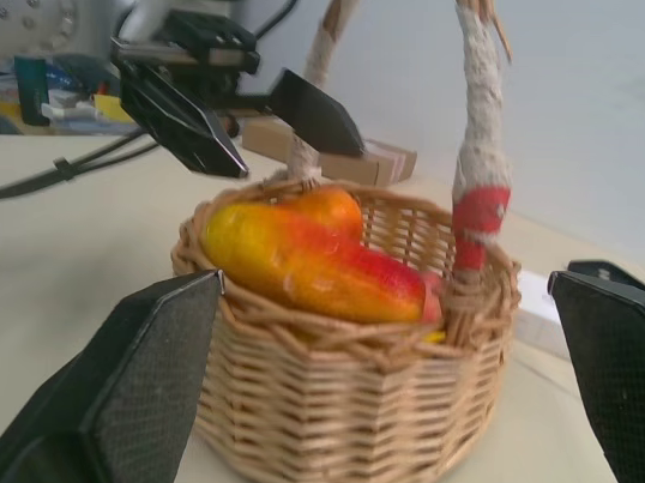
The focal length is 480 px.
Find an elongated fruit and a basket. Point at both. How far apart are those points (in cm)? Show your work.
Elongated fruit: at (307, 266), depth ≈ 20.9 cm
Basket: at (333, 411), depth ≈ 20.2 cm
Difference across the image ≈ 6.3 cm
Depth difference = 20.9 - 20.2 = 0.7 cm
Distance = sqrt(difference across the image^2 + depth difference^2) = sqrt(6.3^2 + 0.7^2) = 6.3 cm
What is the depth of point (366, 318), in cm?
20.2
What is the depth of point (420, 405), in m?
0.21
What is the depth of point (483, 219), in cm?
18.1
